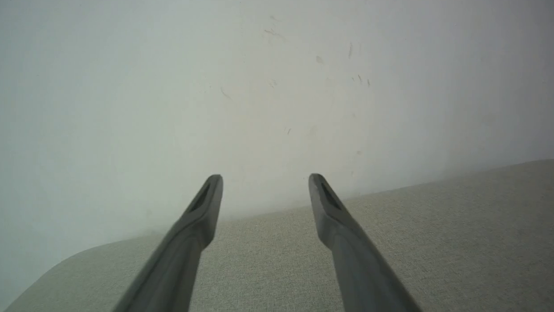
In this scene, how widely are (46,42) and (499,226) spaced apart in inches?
29.07

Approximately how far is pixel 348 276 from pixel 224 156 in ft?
1.39

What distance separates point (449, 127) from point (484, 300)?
415 millimetres

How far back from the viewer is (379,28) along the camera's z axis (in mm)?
397

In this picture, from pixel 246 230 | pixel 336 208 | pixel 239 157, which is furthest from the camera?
pixel 239 157

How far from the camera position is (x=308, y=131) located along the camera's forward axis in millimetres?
462

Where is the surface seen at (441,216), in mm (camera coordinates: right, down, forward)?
(223, 83, 296)

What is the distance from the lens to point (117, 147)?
432 mm

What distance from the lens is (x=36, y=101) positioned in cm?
38.2

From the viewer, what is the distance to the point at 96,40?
1.174 feet

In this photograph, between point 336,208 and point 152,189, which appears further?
point 152,189

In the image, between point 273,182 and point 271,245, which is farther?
point 273,182

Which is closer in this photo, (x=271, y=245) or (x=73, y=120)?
(x=271, y=245)

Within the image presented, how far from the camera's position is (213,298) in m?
0.26

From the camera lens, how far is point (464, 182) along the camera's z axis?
363 millimetres

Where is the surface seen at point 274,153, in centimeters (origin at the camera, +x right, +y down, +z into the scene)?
(-0.6, -0.6, 47.3)

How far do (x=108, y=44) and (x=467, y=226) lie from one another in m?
0.61

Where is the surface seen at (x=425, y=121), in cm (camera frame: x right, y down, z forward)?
(32.9, -7.7, 47.9)

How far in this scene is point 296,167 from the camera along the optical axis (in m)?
0.49

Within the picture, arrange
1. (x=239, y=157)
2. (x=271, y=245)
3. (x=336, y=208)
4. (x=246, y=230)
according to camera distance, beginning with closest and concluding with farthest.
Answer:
(x=336, y=208), (x=271, y=245), (x=246, y=230), (x=239, y=157)

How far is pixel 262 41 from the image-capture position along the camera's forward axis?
38.7 cm

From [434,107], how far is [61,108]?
0.76 metres

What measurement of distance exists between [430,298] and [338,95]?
349mm
